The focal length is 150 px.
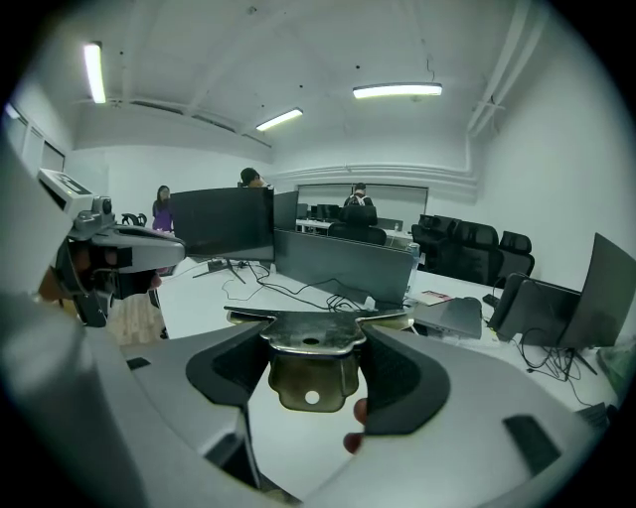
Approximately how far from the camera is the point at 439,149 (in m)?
2.022

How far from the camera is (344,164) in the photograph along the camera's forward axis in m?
3.003

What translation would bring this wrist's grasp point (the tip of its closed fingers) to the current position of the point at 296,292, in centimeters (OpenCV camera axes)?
(-9.5, 13.5, 56.1)

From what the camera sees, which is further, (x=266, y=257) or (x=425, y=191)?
(x=425, y=191)

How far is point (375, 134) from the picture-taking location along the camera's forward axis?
8.565 ft

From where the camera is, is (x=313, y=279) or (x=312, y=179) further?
(x=312, y=179)

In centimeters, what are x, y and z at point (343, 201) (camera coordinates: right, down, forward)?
(65.3, -132.6, 388.9)

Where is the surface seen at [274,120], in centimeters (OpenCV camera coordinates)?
(-86.2, -255.4, 231.6)

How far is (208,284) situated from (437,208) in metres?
3.775

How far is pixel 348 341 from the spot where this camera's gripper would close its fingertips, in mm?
36

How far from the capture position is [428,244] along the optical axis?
1808 mm

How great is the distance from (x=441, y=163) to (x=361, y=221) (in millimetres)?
2500

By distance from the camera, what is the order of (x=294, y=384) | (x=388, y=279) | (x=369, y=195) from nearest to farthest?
(x=294, y=384), (x=388, y=279), (x=369, y=195)

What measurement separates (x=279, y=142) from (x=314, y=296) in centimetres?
510.6

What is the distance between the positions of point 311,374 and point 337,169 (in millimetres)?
3721

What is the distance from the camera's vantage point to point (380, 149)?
265.9cm

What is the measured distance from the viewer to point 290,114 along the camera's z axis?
213.3 cm

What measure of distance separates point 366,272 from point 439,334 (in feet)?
1.142

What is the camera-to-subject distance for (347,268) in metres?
0.588

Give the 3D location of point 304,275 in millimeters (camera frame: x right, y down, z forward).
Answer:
(-70, 118, 723)

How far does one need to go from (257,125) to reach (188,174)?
1887 mm

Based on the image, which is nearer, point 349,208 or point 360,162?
point 349,208

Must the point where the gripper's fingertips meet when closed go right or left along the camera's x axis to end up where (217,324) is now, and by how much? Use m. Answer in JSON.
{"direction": "left", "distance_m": 0.339}

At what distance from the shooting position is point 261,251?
0.725 m

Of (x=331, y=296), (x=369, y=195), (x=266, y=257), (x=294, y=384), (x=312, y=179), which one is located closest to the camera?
(x=294, y=384)

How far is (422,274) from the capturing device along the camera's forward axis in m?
0.904

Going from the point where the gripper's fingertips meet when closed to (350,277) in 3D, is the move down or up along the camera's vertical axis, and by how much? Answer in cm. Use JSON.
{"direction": "down", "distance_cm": 5.2}
